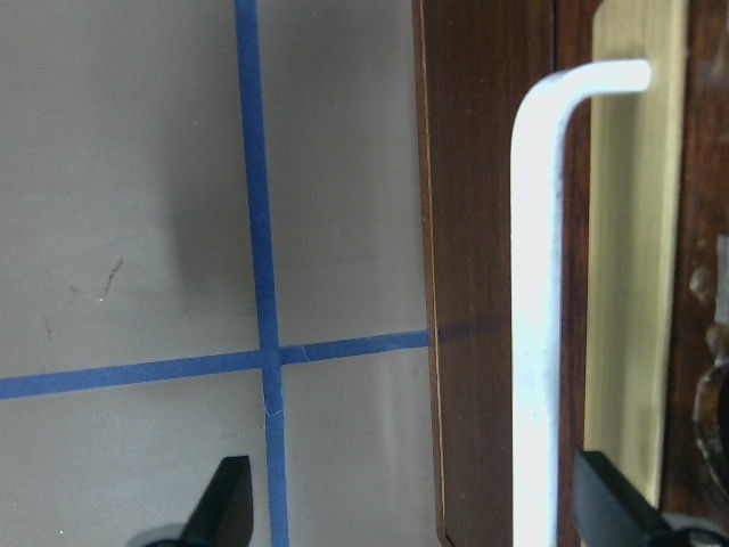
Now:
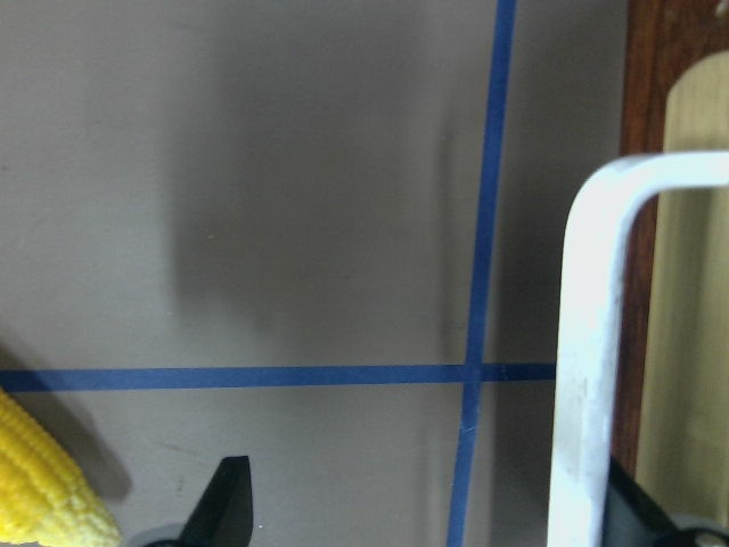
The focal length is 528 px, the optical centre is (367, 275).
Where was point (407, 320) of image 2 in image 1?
[187, 313]
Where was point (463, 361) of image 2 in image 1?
[257, 346]
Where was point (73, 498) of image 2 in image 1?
out of view
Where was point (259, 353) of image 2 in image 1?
[27, 361]
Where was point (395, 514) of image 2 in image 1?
hidden
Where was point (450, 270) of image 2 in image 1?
[226, 258]
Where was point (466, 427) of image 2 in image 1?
[272, 412]
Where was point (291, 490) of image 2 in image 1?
[90, 492]
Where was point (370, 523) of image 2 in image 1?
[184, 515]
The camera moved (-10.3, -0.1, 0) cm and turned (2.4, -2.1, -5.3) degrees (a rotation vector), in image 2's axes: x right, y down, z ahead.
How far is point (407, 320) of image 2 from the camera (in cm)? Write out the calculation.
Match in image 1: (187, 313)
Lens distortion: small
Corrected for the turn = (187, 313) rotated by (-2.4, 2.1, 5.3) degrees = (204, 319)
Disparity in x = 204 - 407 = -203 px
Pixels from centre = 204 - 367 = -163 px
Depth = (focal length × move right - pixels from centre × move ahead) / disparity = (528 × (-10.3) - (-163) × 0) / (-203) = (-5438.4 - 0) / (-203) = -5438.4 / (-203) = 26.8 cm
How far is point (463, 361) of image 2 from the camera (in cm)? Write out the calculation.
Match in image 1: (257, 346)
Lens distortion: small
Corrected for the turn = (257, 346) rotated by (-2.4, 2.1, 5.3) degrees = (269, 358)
Disparity in x = 269 - 463 = -194 px
Pixels from centre = 269 - 367 = -98 px
Depth = (focal length × move right - pixels from centre × move ahead) / disparity = (528 × (-10.3) - (-98) × 0) / (-194) = (-5438.4 - 0) / (-194) = -5438.4 / (-194) = 28.0 cm
